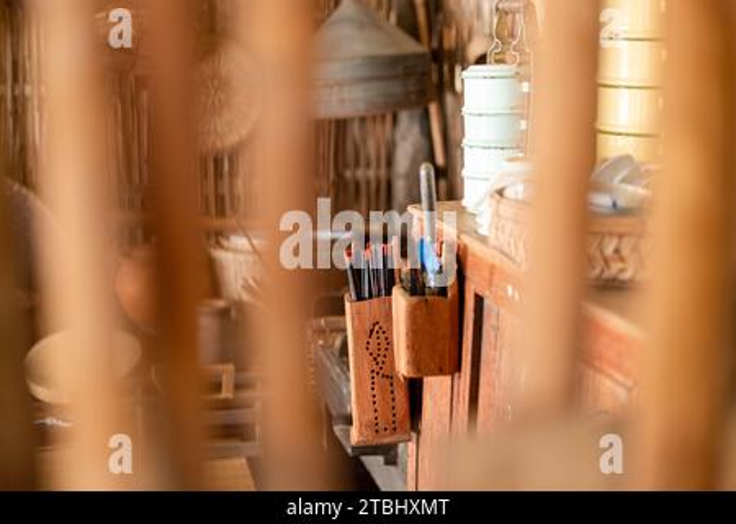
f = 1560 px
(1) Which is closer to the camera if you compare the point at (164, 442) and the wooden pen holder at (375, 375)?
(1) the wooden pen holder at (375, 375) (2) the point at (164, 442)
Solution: 2
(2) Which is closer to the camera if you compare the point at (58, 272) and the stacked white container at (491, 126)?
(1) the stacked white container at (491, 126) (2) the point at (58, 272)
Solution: 2
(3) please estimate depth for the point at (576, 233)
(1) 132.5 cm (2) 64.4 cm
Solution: 1
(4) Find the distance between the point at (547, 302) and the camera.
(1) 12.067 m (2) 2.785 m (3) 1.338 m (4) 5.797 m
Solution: 3
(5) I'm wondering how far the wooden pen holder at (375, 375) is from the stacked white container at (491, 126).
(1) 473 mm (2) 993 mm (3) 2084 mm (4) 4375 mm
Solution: 1
